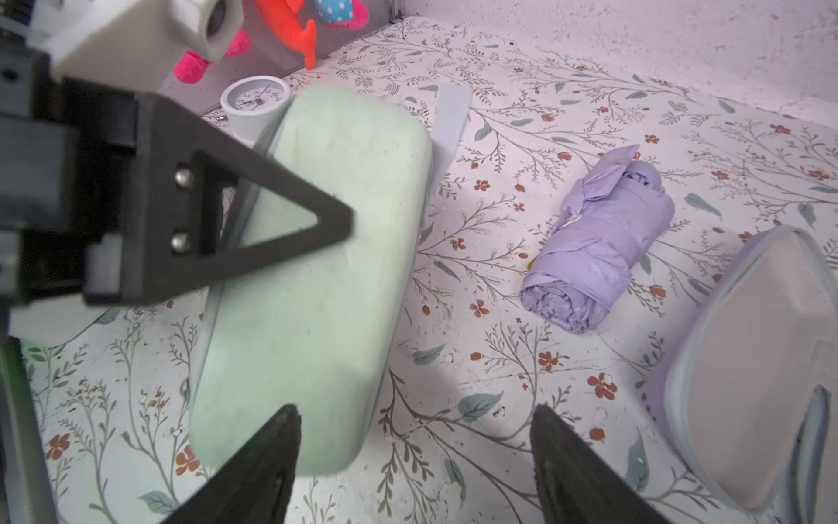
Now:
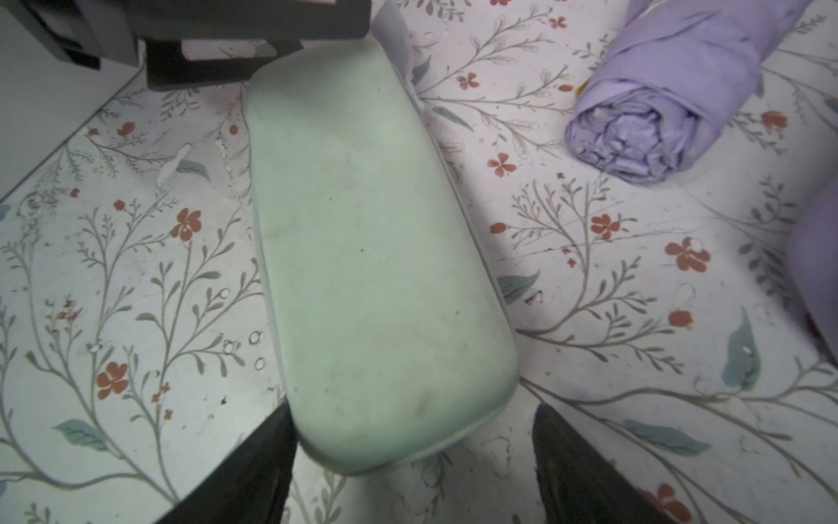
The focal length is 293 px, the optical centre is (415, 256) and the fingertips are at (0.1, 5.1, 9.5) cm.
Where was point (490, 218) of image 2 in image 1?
[470, 348]
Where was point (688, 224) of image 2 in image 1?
[603, 363]
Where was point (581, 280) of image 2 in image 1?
[531, 400]
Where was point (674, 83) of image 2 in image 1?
[576, 280]
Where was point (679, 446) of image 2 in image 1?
out of view
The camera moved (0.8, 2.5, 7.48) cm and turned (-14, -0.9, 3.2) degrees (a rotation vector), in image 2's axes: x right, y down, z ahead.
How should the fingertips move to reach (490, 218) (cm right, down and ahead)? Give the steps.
In image 1: (470, 348)
Lens distortion: small, but non-square pixels can throw off triangulation
Depth by eye ≈ 15.0 cm
Right of the camera ≈ 3.8 cm
Down from the camera ≈ -1.8 cm
From the fingertips = (right, down, depth) - fingertips = (3.8, -1.8, 15.0) - (0.1, 5.1, 9.5) = (3.7, -6.9, 5.5) cm
Would closing now pinch that exact spot? no
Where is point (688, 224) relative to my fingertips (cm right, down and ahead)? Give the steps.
In image 1: (603, 363)
Lens distortion: small
Corrected for the turn = (603, 363) rotated by (14, 0.9, -3.2) degrees = (603, 278)
Shift in x = 603 - 688 = -85 px
Pixels from centre = 603 - 415 = 188 px
Depth = (focal length × move right - pixels from centre × move ahead) / shift = (293 × 0.8 - 188 × 7.48) / (-85) = (234.4 - 1406.24) / (-85) = -1171.84 / (-85) = 13.8 cm
Right of the camera = (x - centre x) × depth / focal length = (688 - 415) × 13.8 / 293 = 12.9 cm
Down from the camera = (y - centre y) × depth / focal length = (224 - 256) × 13.8 / 293 = -1.5 cm
From the fingertips = (right, down, depth) - fingertips = (12.9, -1.5, 13.8) - (0.1, 5.1, 9.5) = (12.8, -6.6, 4.3) cm
Would closing now pinch that exact spot? no
